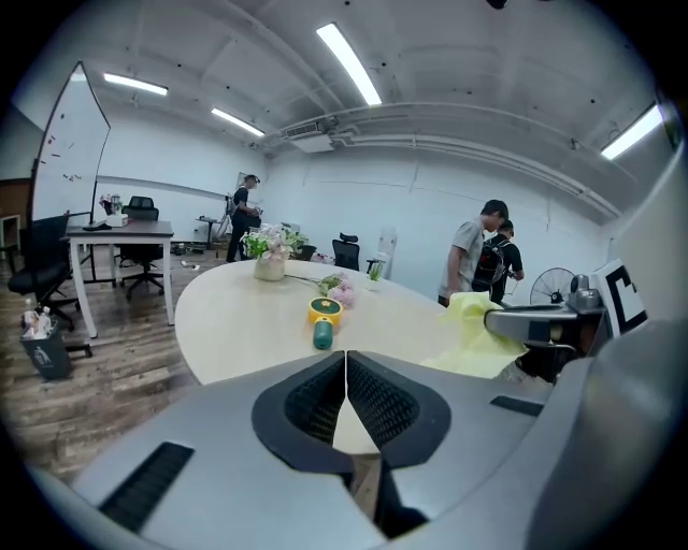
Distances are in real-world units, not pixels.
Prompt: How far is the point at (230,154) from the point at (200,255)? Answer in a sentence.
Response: It's about 2.86 meters.

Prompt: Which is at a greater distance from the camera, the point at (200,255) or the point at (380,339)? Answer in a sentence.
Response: The point at (200,255) lies farther out.

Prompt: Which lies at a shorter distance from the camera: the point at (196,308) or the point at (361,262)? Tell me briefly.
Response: The point at (196,308), by the look of it.

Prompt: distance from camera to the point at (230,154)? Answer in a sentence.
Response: Its depth is about 3.30 meters.

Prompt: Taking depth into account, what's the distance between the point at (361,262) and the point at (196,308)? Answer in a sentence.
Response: That's roughly 3.01 meters.

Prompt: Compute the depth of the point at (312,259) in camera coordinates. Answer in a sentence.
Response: It's roughly 3.41 meters from the lens.

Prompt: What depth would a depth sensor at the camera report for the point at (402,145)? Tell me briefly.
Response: About 2.35 meters.

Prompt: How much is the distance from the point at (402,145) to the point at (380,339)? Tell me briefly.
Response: Around 3.29 meters.

